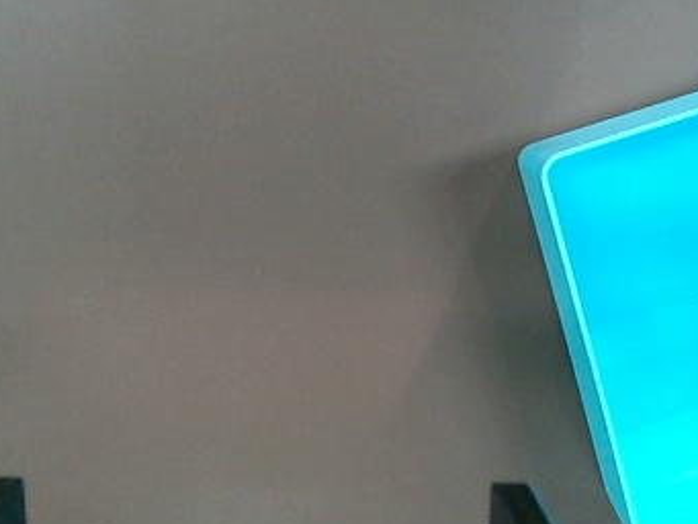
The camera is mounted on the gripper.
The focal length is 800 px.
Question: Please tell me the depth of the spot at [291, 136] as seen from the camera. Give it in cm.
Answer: 57.4

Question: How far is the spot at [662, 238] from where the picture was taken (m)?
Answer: 0.604

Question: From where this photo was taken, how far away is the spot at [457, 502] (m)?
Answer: 0.660

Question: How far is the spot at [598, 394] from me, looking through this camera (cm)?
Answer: 53.4

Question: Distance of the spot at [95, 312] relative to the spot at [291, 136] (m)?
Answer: 0.203

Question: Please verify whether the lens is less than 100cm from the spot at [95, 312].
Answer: Yes

